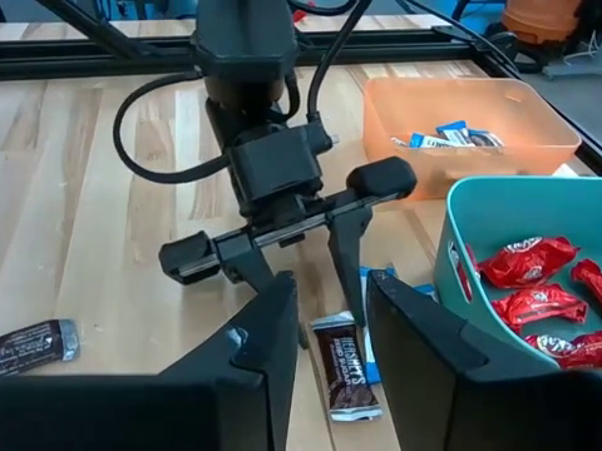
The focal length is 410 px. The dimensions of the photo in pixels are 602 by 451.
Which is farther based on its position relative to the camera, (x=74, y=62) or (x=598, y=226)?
(x=74, y=62)

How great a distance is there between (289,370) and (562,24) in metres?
3.20

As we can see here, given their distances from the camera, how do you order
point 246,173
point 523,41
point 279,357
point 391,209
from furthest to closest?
point 523,41
point 391,209
point 246,173
point 279,357

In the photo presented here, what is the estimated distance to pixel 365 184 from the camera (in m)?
0.28

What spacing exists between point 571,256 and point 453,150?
0.13m

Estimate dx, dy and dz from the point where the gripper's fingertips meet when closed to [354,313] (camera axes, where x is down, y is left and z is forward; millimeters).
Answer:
(44, -26, 178)

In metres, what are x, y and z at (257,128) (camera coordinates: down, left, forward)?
(-0.069, 0.031, 0.292)

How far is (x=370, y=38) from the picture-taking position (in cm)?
62.4

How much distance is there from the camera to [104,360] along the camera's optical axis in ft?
0.89

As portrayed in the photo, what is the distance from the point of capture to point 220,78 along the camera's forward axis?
0.24 m

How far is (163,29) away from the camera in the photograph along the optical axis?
625 millimetres

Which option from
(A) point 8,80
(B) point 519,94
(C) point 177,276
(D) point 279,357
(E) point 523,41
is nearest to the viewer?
(D) point 279,357

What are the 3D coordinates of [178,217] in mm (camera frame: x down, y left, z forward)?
(-7, 109, 366)

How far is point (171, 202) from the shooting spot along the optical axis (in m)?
0.38

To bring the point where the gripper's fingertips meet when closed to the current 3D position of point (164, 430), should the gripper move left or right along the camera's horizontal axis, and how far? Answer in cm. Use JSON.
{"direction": "left", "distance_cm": 2.3}

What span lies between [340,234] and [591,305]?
211mm

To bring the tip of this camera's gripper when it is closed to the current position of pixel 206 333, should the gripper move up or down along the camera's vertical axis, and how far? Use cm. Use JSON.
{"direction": "down", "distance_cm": 5.9}

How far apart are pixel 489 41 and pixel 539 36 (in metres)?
2.53

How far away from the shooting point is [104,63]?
52.7 cm

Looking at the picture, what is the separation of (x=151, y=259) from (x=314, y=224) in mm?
140

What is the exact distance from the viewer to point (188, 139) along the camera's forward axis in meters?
0.45

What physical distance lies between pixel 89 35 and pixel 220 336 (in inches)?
21.60

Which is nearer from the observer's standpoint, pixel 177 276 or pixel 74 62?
pixel 177 276

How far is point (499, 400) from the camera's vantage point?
0.05 metres

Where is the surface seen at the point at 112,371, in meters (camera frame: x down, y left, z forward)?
(0.096, 0.124, 0.268)

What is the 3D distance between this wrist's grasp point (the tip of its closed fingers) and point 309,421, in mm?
177

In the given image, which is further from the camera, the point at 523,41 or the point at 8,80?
the point at 523,41
